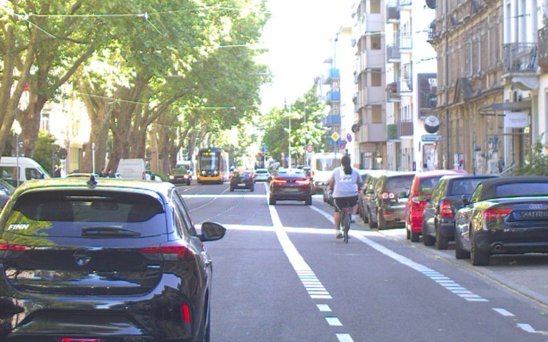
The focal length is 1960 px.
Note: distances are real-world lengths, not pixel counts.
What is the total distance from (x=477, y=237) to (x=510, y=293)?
316 inches

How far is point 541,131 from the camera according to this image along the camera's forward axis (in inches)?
2845

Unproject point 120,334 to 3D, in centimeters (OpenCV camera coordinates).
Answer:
(-100, 106, 1277)

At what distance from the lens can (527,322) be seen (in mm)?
20615

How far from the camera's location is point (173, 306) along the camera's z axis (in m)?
13.1

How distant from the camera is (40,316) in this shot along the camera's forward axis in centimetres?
1314

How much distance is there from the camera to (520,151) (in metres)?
76.7

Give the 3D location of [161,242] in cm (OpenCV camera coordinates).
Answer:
(-76, 48, 1319)

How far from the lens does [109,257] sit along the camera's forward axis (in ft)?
42.5

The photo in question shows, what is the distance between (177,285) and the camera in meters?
13.1

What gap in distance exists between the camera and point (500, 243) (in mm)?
30536

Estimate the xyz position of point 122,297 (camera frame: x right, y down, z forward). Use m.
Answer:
(-1.01, 0.83, 13.02)

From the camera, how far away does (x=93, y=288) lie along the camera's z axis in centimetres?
1309
